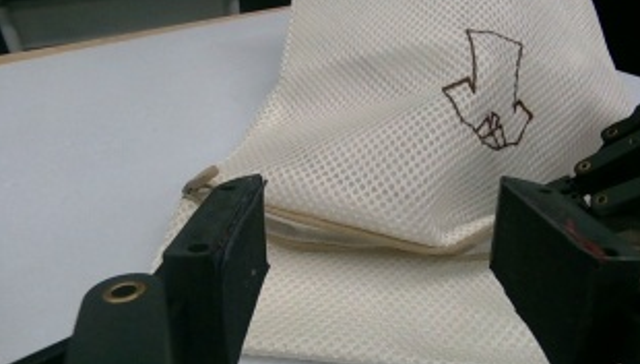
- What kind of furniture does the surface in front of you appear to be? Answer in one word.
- Table
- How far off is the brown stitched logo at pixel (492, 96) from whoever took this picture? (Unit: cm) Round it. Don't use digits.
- Twenty-three centimetres.
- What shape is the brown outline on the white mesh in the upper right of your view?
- It is shaped roughly like an arrow pointing downward.
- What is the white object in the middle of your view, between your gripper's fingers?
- A white mesh bag with a zipper
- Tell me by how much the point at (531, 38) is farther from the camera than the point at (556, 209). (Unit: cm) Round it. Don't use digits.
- Sixteen centimetres.
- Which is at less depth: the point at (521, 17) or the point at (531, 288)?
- The point at (531, 288).
